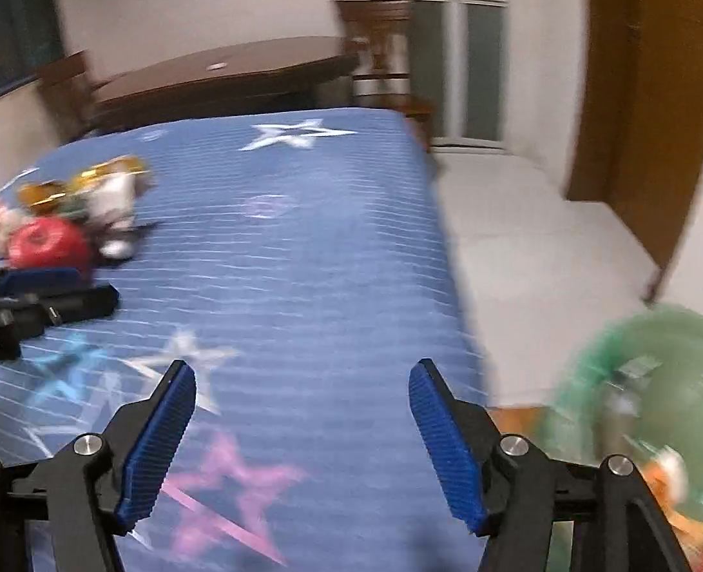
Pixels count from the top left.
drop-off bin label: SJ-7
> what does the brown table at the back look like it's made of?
dark wood
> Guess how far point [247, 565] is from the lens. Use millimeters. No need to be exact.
138 mm
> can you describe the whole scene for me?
a black gripper with blue pads is held over a table with a blue, star-patterned cover, and a small pile of red, gold and white items sits on the left. a green bin with some stuff in it is on the right. behind are a brown table, a wooden chair, a pale floor and a brown door.
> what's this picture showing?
it's an indoor view past a gripper's open fingers, looking over a blue star-patterned tabletop into a room with wooden furniture.
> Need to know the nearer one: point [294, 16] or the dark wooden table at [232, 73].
the dark wooden table at [232, 73]
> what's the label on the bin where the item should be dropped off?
the drop-off bin is labelled SJ-7.
